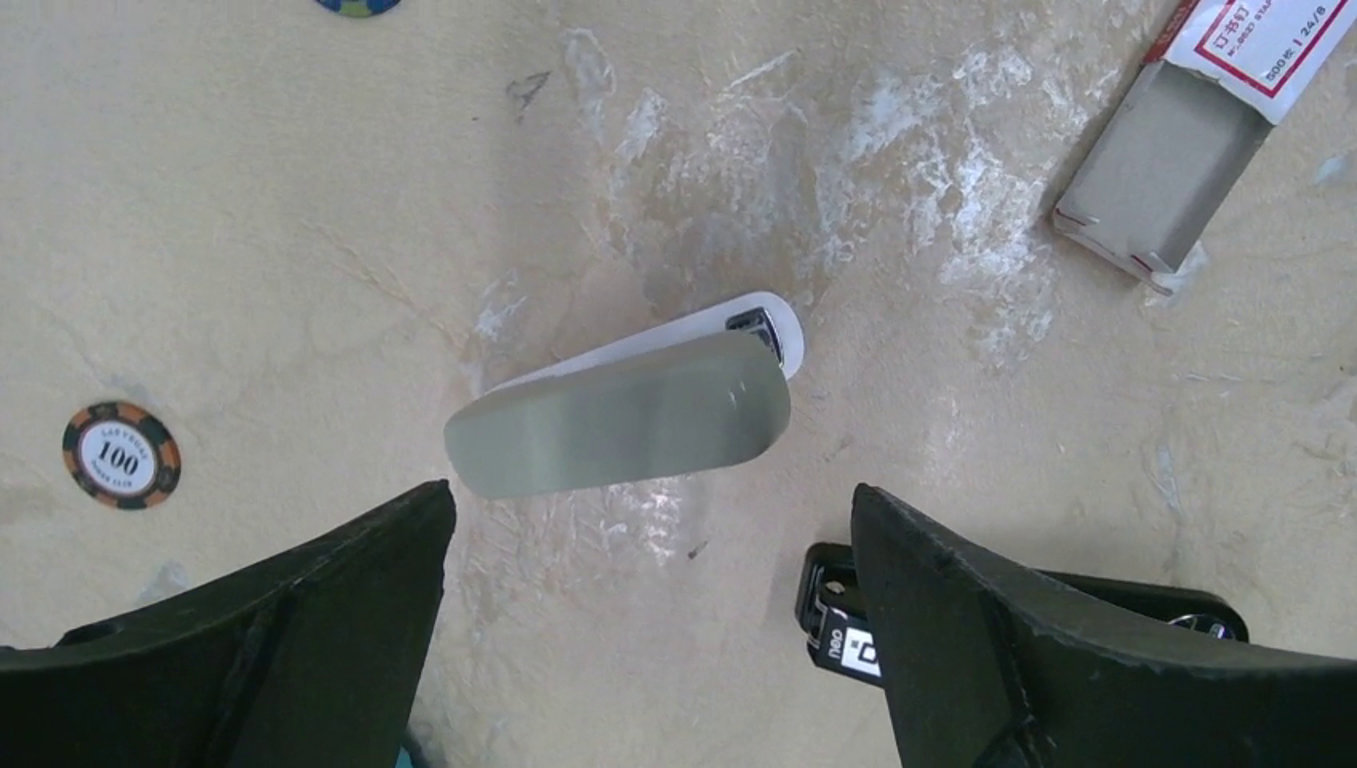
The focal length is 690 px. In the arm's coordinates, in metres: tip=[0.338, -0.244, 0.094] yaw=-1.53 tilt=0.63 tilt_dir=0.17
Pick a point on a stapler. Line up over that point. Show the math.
Stapler: at (624, 420)
Where the gripper would land: (659, 483)
Offset right in the image ≈ -0.008 m
Offset up in the image ≈ 0.014 m
Image right, in the arm's axes = (cos(yaw), sin(yaw)) = (cos(-1.53), sin(-1.53)) = (0.041, -0.999)
Image up, in the arm's axes = (-sin(yaw), cos(yaw)) = (0.999, 0.041)
Move = offset right × image right + offset up × image up = -0.008 × (0.041, -0.999) + 0.014 × (0.999, 0.041) = (0.014, 0.009) m
Goal = tip + move = (0.338, -0.244) + (0.014, 0.009) = (0.352, -0.235) m
Distance to move = √(0.014² + 0.009²) = 0.017 m
Lined up to begin with (within 0.02 m)? 0.017 < 0.02, so yes
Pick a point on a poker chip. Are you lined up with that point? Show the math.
Poker chip: at (120, 456)
Where the gripper would land: (659, 483)
Offset right in the image ≈ -0.200 m
Offset up in the image ≈ -0.021 m, ignoring height (the point only appears above the landing spot because of the viewpoint)
Image right, in the arm's axes = (cos(yaw), sin(yaw)) = (cos(-1.53), sin(-1.53)) = (0.041, -0.999)
Image up, in the arm's axes = (-sin(yaw), cos(yaw)) = (0.999, 0.041)
Move = offset right × image right + offset up × image up = -0.200 × (0.041, -0.999) + (-0.021) × (0.999, 0.041) = (-0.029, 0.199) m
Goal = tip + move = (0.338, -0.244) + (-0.029, 0.199) = (0.309, -0.045) m
Distance to move = √((-0.029)² + 0.199²) = 0.201 m
Lined up (within 0.02 m)? 0.201 ≥ 0.02, so no
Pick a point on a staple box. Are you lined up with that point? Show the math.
Staple box: at (1191, 136)
Where the gripper would land: (659, 483)
Offset right in the image ≈ 0.144 m
Offset up in the image ≈ 0.085 m
Image right, in the arm's axes = (cos(yaw), sin(yaw)) = (cos(-1.53), sin(-1.53)) = (0.041, -0.999)
Image up, in the arm's axes = (-sin(yaw), cos(yaw)) = (0.999, 0.041)
Move = offset right × image right + offset up × image up = 0.144 × (0.041, -0.999) + 0.085 × (0.999, 0.041) = (0.091, -0.140) m
Goal = tip + move = (0.338, -0.244) + (0.091, -0.140) = (0.429, -0.384) m
Distance to move = √(0.091² + (-0.140)²) = 0.167 m
Lined up (within 0.02 m)? 0.167 ≥ 0.02, so no
